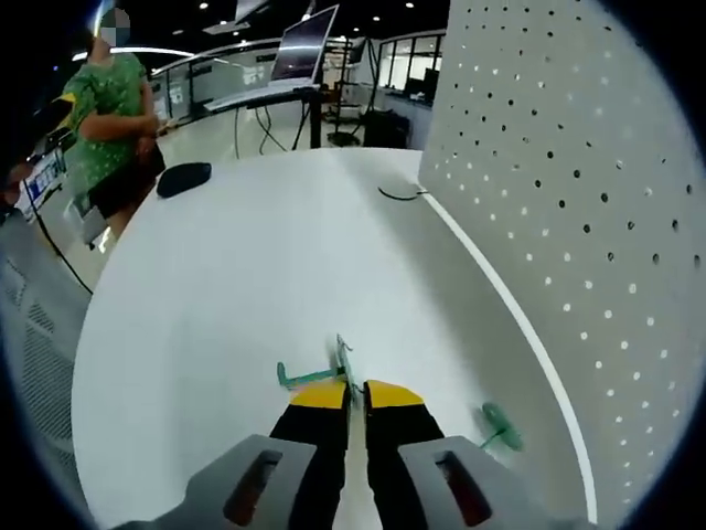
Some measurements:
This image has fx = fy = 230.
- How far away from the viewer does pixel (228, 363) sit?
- 12.4 centimeters.
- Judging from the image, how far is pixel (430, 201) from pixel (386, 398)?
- 25.5 centimeters.
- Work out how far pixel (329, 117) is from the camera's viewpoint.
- 341.5 centimeters.
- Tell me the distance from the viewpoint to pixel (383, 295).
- 17.3 centimeters.
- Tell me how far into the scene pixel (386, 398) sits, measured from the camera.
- 8.6 centimeters.
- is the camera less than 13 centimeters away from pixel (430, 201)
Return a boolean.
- False
